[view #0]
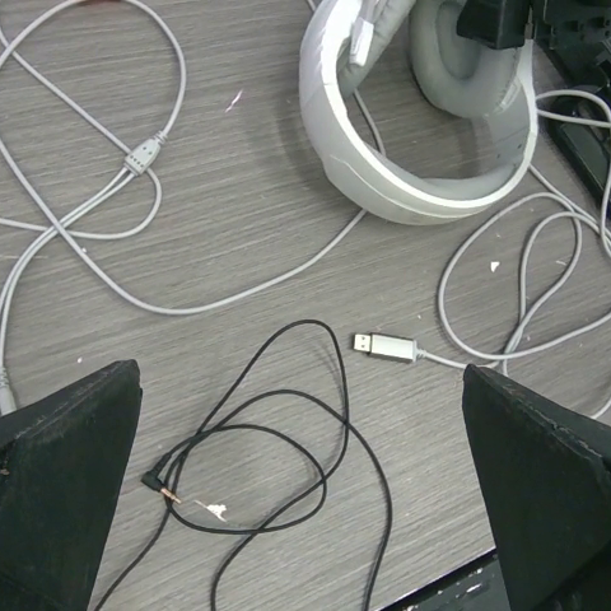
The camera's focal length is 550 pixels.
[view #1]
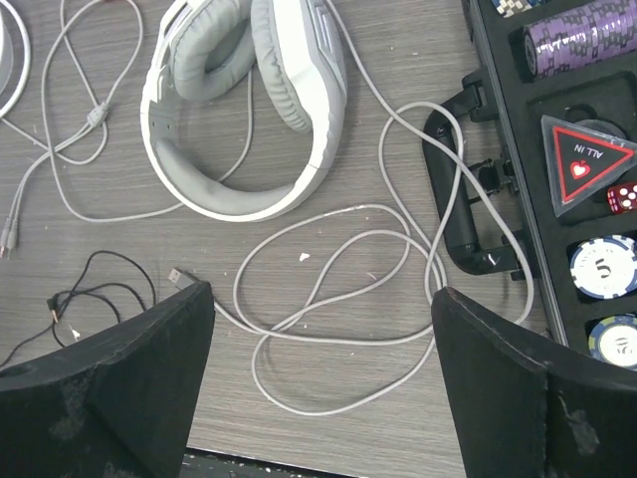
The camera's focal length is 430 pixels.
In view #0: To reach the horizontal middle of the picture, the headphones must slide left.
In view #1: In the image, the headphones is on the left.
